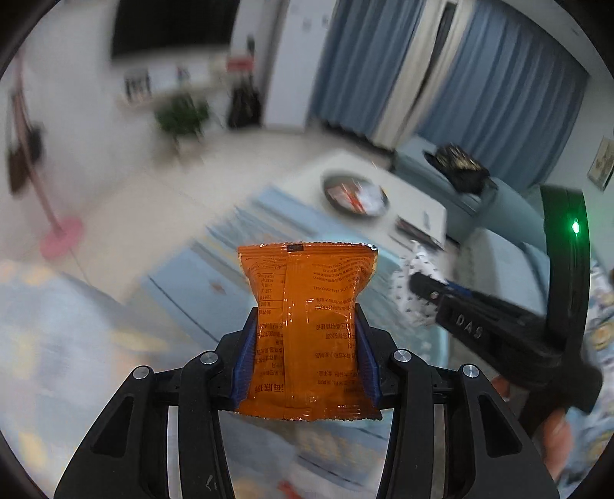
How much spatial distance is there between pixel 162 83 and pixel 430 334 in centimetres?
202.3

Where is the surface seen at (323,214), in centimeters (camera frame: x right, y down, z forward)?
(5.6, -13.6, 80.7)

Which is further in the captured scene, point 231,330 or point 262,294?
point 231,330

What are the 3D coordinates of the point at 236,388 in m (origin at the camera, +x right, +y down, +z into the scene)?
(-0.023, 0.043, 0.065)

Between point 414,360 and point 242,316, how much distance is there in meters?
0.483

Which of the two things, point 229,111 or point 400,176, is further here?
point 229,111

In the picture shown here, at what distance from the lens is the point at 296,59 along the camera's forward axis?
170.2 centimetres

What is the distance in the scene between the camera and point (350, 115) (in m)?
2.261

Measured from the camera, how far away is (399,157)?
4.726 feet

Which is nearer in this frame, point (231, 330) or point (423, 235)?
point (231, 330)

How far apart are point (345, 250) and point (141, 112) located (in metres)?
1.866

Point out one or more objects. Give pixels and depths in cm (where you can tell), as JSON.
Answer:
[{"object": "scale-pattern cloth", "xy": [58, 346]}, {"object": "orange snack packet", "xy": [307, 326], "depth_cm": 9.6}]

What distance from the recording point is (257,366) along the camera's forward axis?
0.087 m

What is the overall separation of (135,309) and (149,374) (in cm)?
52.1

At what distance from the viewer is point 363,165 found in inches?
45.95

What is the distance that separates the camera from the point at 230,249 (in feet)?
2.039

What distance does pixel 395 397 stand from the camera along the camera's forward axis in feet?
0.201

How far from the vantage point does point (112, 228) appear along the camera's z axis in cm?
100.3
